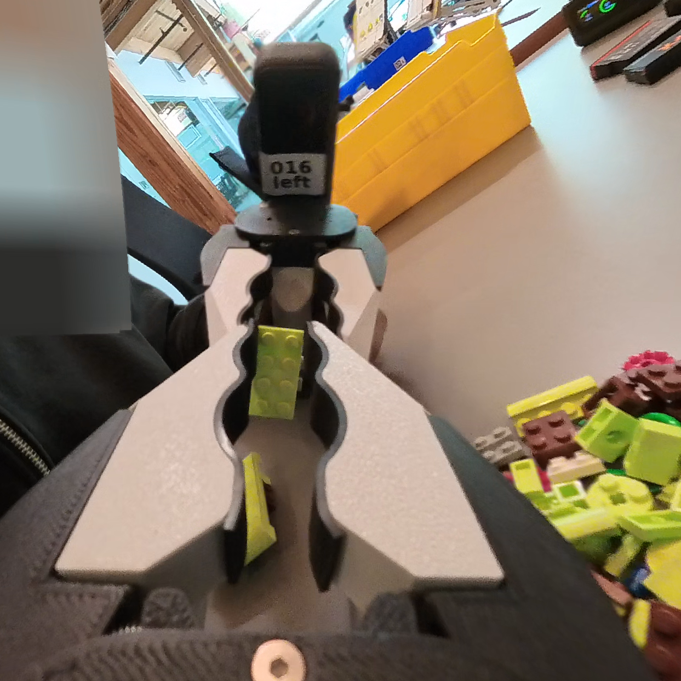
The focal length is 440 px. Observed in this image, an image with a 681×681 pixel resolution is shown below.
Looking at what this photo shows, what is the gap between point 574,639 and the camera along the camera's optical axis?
0.059 meters

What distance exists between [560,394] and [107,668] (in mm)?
177

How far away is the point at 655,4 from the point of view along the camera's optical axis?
505mm

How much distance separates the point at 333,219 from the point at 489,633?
233 mm

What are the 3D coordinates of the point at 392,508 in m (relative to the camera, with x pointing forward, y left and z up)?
(0.074, -0.008, -0.028)

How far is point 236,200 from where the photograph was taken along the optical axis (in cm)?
431.5

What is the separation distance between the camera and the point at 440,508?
75 mm

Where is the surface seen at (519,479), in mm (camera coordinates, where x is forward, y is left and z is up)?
(164, -61, -50)

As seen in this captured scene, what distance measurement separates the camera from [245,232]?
0.246 metres

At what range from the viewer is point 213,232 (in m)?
1.895

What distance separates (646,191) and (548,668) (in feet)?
0.927

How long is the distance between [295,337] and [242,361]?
3.5 cm

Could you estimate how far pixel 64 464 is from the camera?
74 millimetres

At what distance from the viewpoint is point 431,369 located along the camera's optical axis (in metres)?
0.258

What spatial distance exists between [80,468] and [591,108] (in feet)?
1.529

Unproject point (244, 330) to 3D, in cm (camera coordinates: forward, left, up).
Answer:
(12.1, 2.8, 0.2)

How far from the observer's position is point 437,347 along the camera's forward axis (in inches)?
10.69
